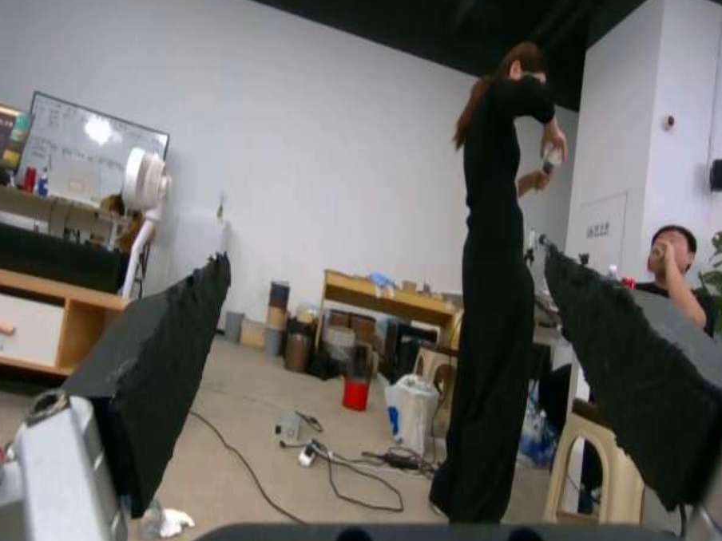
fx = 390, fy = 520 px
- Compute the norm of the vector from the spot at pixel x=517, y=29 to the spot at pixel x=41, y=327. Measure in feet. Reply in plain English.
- My estimate is 18.6 feet.
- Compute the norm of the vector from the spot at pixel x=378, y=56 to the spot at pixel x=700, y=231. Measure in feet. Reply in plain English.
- My estimate is 12.6 feet.
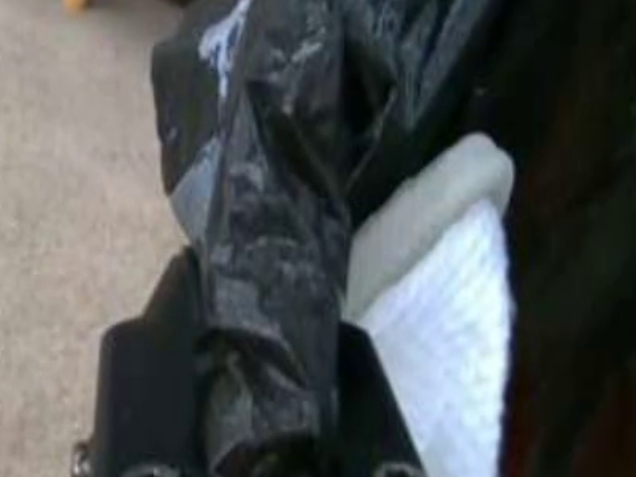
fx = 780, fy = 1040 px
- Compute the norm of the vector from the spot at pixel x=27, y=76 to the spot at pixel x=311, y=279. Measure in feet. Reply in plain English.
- My estimate is 2.9 feet.
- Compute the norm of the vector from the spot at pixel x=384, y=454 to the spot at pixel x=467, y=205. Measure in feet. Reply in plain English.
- My estimate is 0.2 feet.
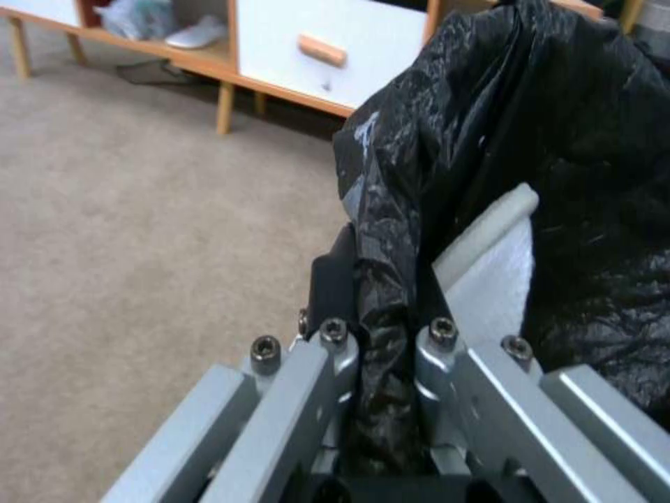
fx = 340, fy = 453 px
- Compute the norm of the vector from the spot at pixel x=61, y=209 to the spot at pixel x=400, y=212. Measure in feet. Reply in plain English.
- My estimate is 2.8 feet.
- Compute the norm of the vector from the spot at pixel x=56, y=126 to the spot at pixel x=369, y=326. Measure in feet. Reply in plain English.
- My estimate is 3.9 feet.
